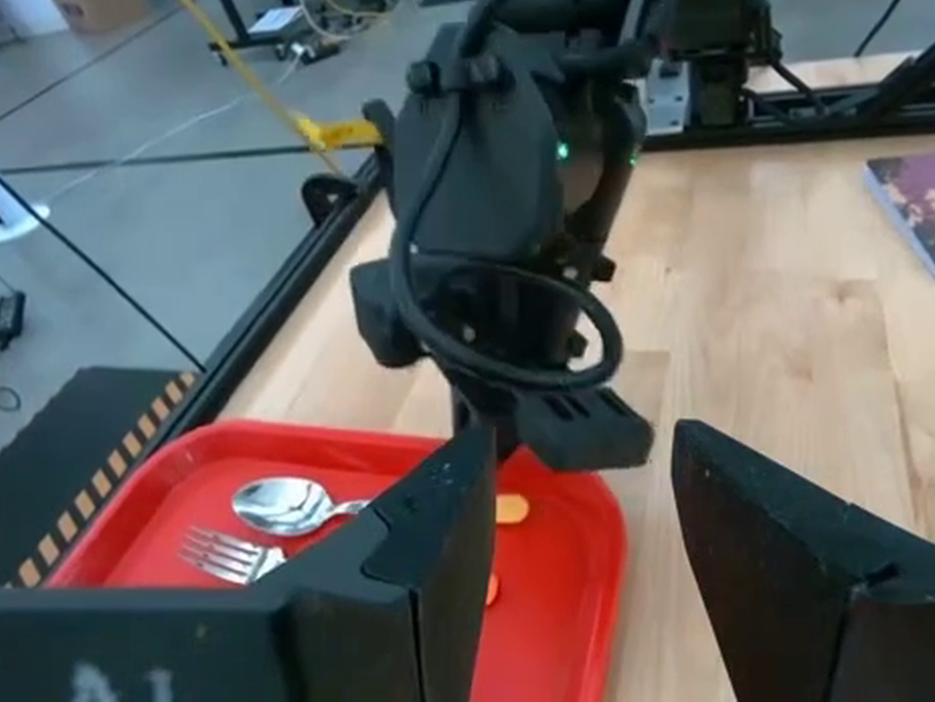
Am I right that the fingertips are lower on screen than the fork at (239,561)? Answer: no
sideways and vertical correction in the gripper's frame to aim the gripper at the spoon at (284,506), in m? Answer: left 0.171m, then down 0.194m
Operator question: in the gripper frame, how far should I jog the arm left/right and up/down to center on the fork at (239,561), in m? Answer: left 0.199m, then down 0.225m
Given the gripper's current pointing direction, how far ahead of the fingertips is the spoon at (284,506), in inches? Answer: 10.8in
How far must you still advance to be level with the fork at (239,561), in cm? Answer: 25.7cm
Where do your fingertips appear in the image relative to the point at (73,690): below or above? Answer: above
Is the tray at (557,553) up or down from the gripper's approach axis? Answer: down
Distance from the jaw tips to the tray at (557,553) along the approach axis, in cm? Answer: 22.2cm
